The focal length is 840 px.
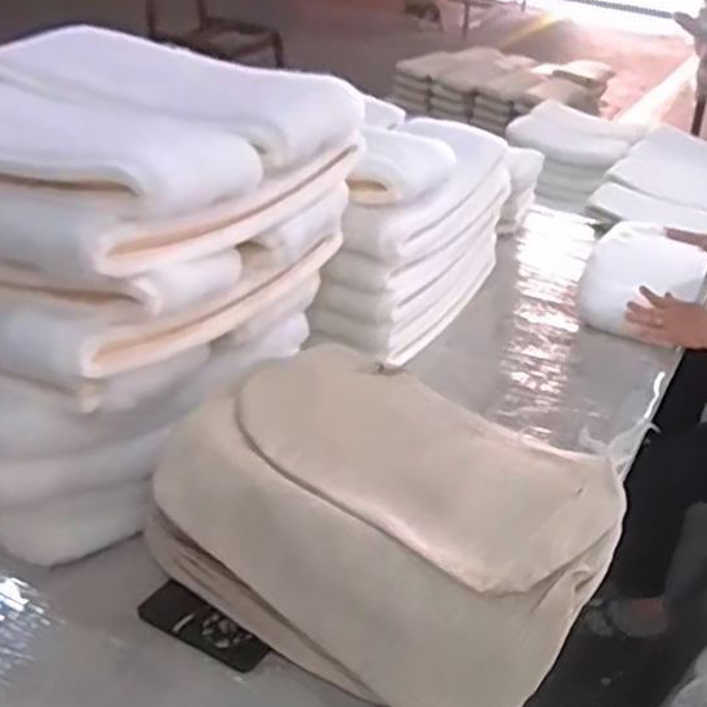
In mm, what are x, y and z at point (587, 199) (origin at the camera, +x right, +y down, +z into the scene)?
(763, -485, 2751)

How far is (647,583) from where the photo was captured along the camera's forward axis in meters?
1.765

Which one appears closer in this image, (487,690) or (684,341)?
(487,690)

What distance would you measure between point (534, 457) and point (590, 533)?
0.510ft

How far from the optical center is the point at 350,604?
2.668ft

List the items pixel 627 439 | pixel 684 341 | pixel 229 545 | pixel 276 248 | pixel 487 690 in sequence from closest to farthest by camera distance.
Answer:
1. pixel 487 690
2. pixel 229 545
3. pixel 276 248
4. pixel 627 439
5. pixel 684 341

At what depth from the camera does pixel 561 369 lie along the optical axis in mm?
1429

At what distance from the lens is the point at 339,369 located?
42.06 inches

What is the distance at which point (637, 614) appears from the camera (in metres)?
1.772

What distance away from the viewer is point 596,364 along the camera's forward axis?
4.740ft

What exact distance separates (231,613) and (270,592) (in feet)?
0.474

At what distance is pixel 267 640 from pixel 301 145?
569mm

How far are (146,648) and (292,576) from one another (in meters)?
0.242

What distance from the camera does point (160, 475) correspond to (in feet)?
2.947

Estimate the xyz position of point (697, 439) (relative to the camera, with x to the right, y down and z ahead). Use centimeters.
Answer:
(75.1, 18.3, 174.1)

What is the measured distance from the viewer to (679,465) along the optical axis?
1.754 metres

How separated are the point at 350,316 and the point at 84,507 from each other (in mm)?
475

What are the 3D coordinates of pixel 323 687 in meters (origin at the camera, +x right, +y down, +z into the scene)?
(-0.036, 0.378, 0.914)

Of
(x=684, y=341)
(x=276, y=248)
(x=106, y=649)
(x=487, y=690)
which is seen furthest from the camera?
(x=684, y=341)

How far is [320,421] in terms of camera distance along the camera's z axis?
97.8 centimetres

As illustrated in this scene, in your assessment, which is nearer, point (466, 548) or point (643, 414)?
point (466, 548)

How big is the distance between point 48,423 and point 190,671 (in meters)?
0.321
